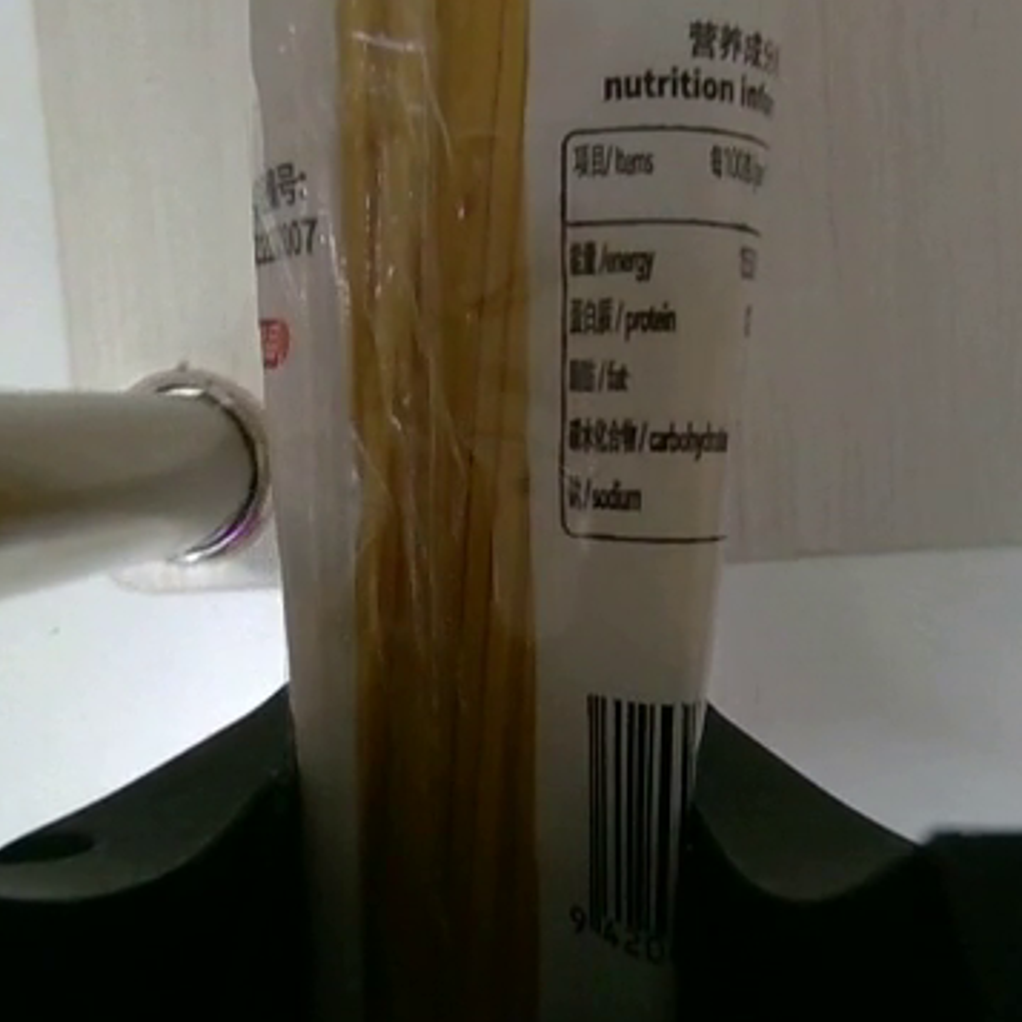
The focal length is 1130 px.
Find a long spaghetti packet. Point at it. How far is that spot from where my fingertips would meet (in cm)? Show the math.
Where the fingertips would meet: at (501, 625), depth ~ 14.9 cm
Long spaghetti packet: at (519, 1), depth ~ 7.0 cm
Ahead = object depth - fingertip depth = 7.0 - 14.9 = -7.9 cm
Right of the fingertips ~ 0.4 cm
Down from the fingertips ~ -4.8 cm
Straight-line distance = sqrt(ahead**2 + right**2 + down**2) = sqrt((-7.9)**2 + 0.4**2 + (-4.8)**2) = 9.3 cm
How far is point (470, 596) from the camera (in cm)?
7.4
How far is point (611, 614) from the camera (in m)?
0.072
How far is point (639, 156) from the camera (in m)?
0.069
